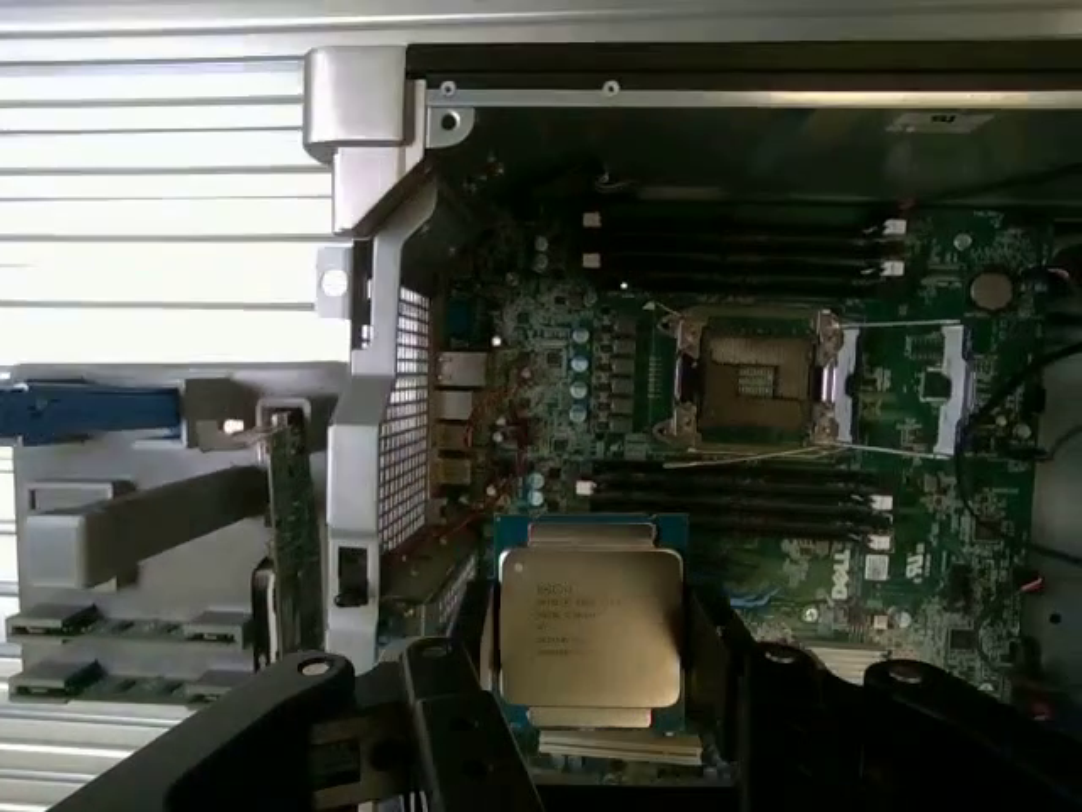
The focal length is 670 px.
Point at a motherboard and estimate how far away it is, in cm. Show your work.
Position in the image: (768, 373)
Edge pixels: (437, 411), (1031, 456)
Apparent size = √((1031 − 437)² + (456 − 411)²) = 596 px
Real size ≈ 30.3 cm
Distance = focal length × real size / apparent size = 670 × 30.3 / 596 = 34.1 cm
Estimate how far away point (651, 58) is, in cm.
19.8
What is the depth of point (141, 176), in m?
0.39
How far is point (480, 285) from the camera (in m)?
0.36
